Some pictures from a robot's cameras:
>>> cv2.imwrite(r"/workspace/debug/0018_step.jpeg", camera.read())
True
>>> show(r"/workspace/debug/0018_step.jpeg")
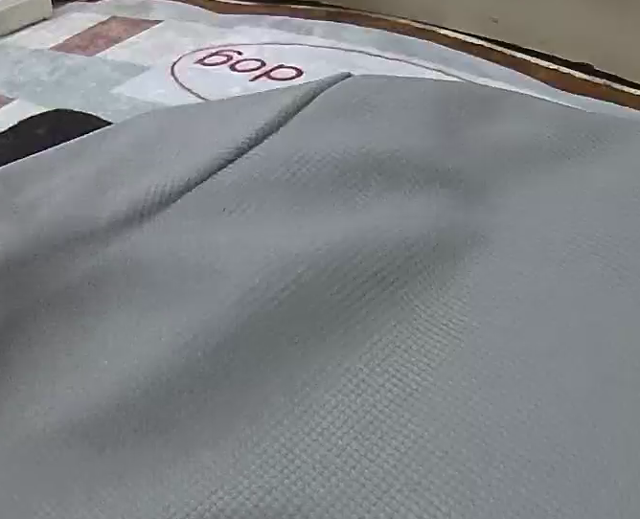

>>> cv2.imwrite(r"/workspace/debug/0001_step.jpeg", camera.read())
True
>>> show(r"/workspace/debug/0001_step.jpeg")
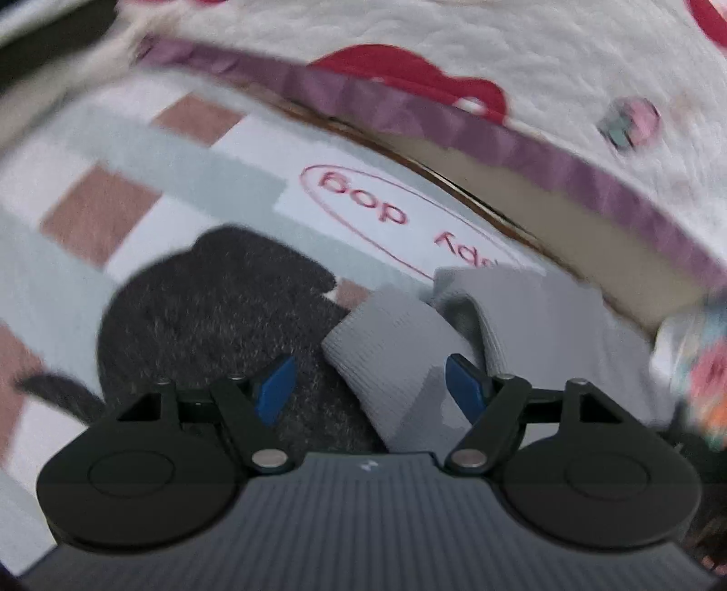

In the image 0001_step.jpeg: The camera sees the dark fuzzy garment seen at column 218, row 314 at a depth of 0.177 meters.
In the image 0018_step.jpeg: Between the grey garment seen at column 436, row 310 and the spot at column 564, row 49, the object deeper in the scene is the spot at column 564, row 49.
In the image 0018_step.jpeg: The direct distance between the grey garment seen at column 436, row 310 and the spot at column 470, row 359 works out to 0.021 meters.
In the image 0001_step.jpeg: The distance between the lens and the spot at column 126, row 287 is 0.158 meters.
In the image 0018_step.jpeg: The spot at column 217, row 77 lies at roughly 0.405 meters from the camera.
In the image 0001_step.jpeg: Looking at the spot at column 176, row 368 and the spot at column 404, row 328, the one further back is the spot at column 404, row 328.
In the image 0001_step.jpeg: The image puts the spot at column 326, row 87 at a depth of 0.288 meters.
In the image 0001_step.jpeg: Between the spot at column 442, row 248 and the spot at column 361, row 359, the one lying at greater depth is the spot at column 442, row 248.
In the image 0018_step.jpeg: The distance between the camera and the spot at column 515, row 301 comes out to 0.218 meters.
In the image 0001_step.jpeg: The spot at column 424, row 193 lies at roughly 0.329 meters from the camera.
